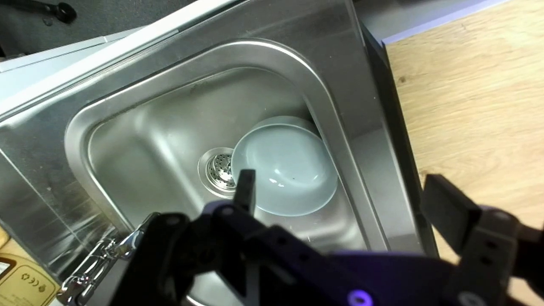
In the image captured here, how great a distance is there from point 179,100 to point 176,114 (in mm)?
32

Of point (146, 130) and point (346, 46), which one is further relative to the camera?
point (146, 130)

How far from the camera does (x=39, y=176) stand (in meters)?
0.535

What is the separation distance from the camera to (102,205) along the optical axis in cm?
51.9

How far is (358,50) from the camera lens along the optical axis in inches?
12.62

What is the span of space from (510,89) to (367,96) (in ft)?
0.471

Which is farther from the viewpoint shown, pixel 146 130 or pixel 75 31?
pixel 75 31

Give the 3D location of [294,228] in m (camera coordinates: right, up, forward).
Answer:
(0.047, -0.157, 0.653)

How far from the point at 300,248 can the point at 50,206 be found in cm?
63.2

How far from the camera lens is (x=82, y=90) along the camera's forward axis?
16.03 inches

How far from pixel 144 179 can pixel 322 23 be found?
1.472ft

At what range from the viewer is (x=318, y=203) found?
55.7 centimetres

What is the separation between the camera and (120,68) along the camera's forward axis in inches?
14.98

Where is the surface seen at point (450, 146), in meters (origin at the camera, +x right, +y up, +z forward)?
(0.207, 0.008, 0.362)

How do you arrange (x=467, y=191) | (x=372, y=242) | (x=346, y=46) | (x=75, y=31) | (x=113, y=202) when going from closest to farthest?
(x=346, y=46) → (x=467, y=191) → (x=372, y=242) → (x=113, y=202) → (x=75, y=31)

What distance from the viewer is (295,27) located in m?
0.320

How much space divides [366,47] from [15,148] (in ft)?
1.813

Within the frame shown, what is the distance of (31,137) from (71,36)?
4.203 feet

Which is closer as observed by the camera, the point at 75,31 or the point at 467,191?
the point at 467,191

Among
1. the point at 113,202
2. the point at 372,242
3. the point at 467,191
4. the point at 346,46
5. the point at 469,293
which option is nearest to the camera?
the point at 469,293

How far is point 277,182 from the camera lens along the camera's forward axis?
23.30 inches

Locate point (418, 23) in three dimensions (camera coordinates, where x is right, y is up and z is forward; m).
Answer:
(0.162, 0.143, 0.345)

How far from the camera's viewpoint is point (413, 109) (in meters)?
0.347
